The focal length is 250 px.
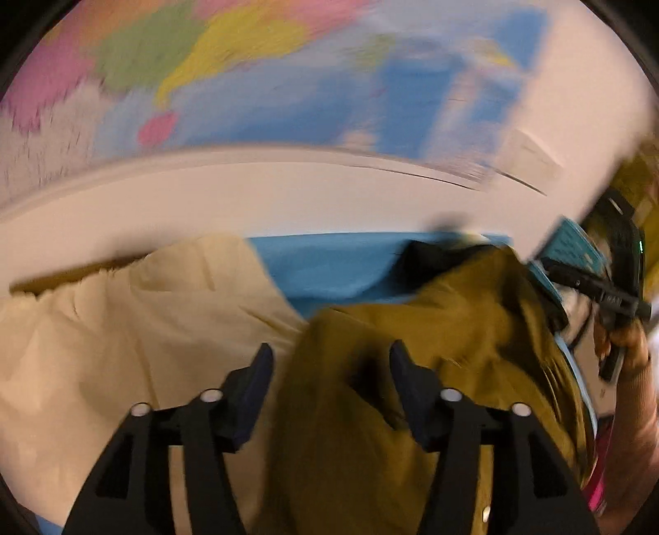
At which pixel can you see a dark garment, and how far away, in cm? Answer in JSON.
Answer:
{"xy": [428, 255], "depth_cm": 36.1}

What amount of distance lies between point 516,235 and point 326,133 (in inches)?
25.04

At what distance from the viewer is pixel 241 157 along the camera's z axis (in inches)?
8.23

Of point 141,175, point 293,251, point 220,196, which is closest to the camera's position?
point 141,175

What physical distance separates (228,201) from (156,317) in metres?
0.138

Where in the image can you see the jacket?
[433, 329]

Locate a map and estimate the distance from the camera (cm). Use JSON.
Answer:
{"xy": [288, 82], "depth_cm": 16.6}

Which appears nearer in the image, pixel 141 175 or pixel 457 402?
pixel 457 402

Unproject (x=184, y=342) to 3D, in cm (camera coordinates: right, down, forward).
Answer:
(-11.1, 4.8, 16.6)

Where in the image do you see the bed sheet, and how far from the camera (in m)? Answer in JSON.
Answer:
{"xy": [330, 268], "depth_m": 0.361}

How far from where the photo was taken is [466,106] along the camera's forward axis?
0.234 metres

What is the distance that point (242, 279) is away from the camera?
0.248 m

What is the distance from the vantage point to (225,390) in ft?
0.267

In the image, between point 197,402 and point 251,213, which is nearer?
point 197,402

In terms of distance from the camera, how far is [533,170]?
38.1 centimetres

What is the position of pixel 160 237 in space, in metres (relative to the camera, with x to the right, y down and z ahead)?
(-0.189, -0.047, 0.234)

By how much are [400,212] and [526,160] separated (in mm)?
322

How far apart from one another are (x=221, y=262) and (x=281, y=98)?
0.169 m

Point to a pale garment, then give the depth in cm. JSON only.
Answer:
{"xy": [124, 329], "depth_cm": 15.8}

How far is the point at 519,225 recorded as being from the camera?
0.532 m

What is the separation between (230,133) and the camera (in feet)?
0.608

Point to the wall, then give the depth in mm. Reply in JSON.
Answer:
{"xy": [288, 198], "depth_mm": 270}

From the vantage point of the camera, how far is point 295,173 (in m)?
0.248
